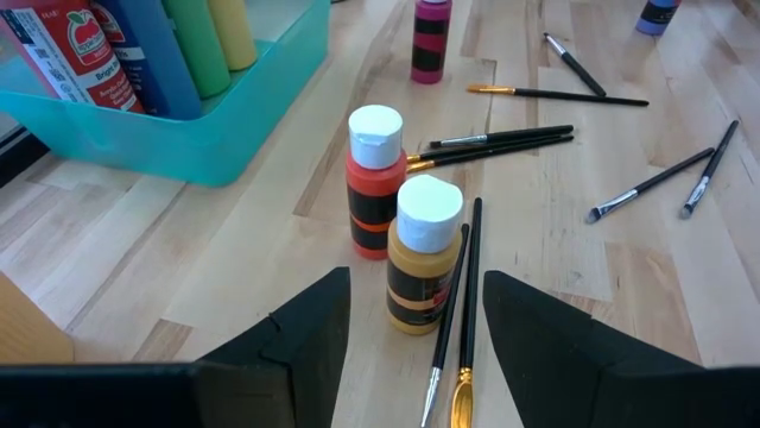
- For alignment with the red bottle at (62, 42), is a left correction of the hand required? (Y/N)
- Y
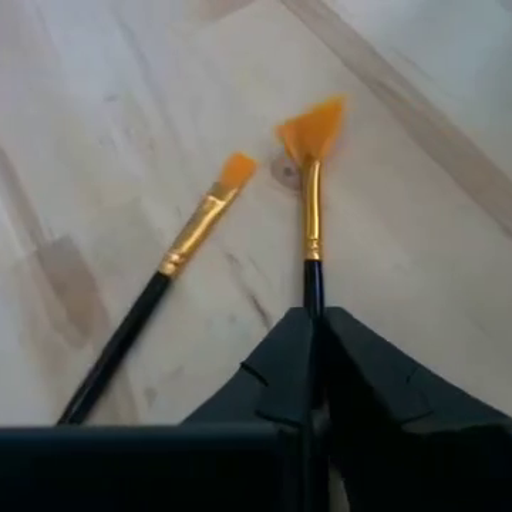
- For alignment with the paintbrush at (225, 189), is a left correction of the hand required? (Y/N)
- Y
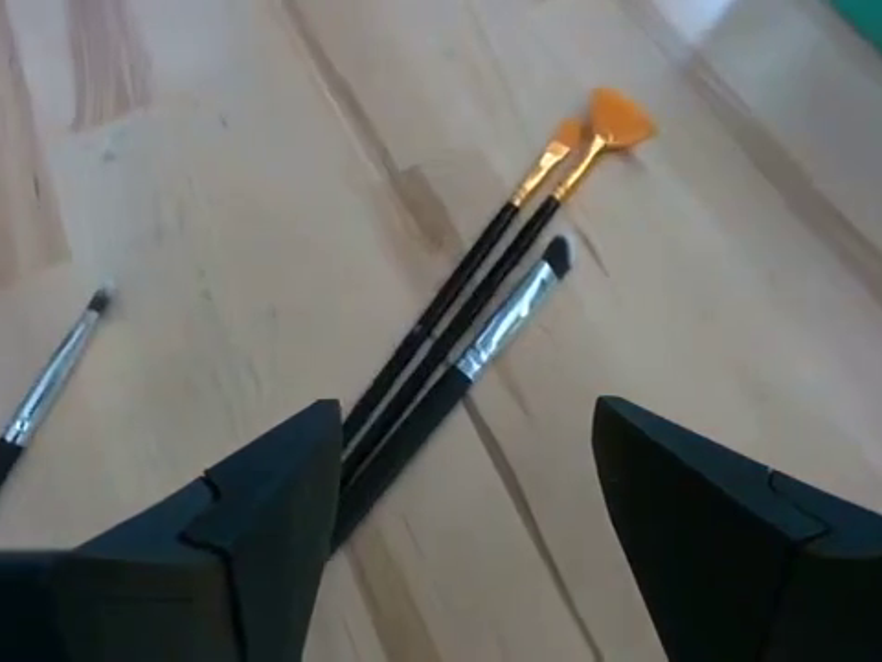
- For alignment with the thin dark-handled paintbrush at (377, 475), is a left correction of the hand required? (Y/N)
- Y
